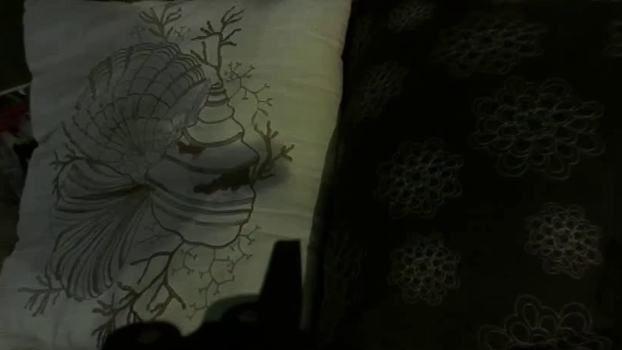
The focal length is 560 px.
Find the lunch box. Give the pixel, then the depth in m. lunch box not found
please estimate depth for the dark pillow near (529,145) 0.413 metres
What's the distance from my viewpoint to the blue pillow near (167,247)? no blue pillow in view
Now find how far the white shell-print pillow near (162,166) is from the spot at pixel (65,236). 0.140 metres
